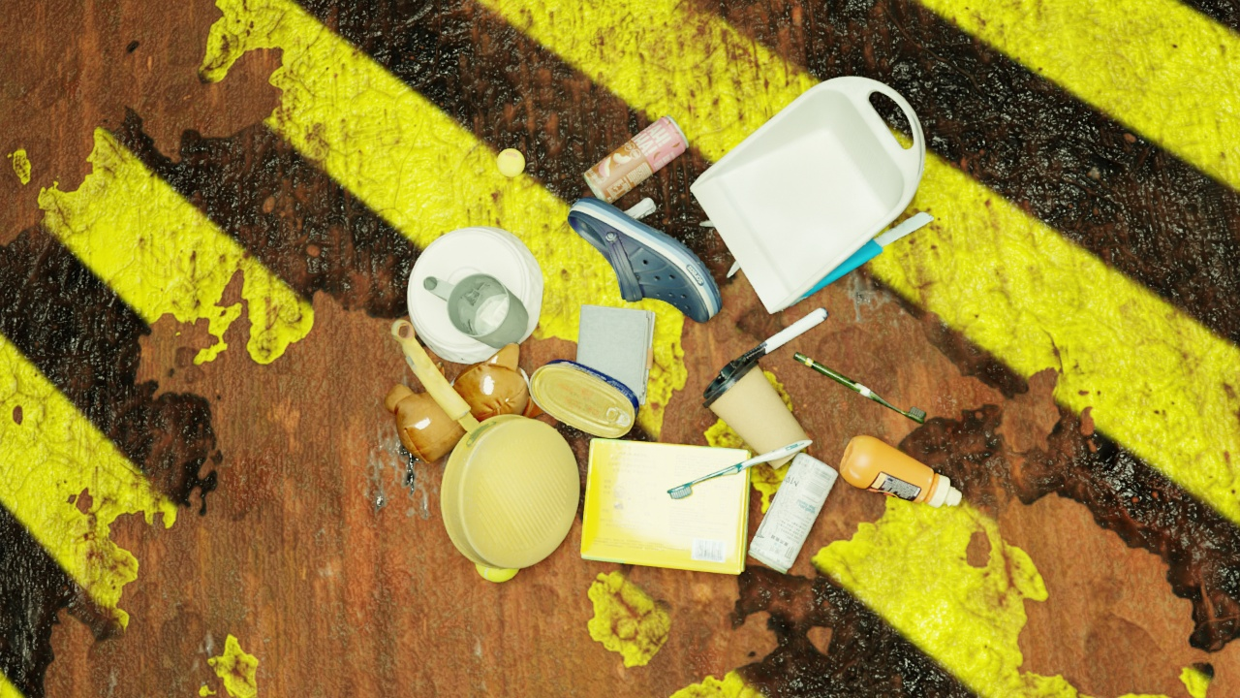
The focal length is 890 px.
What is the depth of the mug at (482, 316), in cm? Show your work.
Opposite edges: (428, 276), (507, 344)
True span across the view ≈ 13.8 cm
Span in pixels = √((507 − 428)² + (344 − 276)²) = 104 px
Depth = focal length × true span / span in pixels = 890 × 13.8 / 104 = 118.1 cm
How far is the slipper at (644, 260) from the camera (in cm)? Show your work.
Opposite edges: (568, 223), (721, 303)
True span across the view ≈ 23.3 cm
Span in pixels = √((721 − 568)² + (303 − 223)²) = 173 px
Depth = focal length × true span / span in pixels = 890 × 23.3 / 173 = 119.9 cm
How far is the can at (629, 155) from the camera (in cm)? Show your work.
Opposite edges: (591, 191), (680, 128)
True span across the view ≈ 15.4 cm
Span in pixels = √((680 − 591)² + (191 − 128)²) = 109 px
Depth = focal length × true span / span in pixels = 890 × 15.4 / 109 = 125.7 cm
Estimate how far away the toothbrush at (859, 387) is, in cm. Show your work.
Opposite edges: (793, 356), (925, 419)
True span across the view ≈ 19.2 cm
Span in pixels = √((925 − 793)² + (419 − 356)²) = 146 px
Depth = focal length × true span / span in pixels = 890 × 19.2 / 146 = 117.0 cm
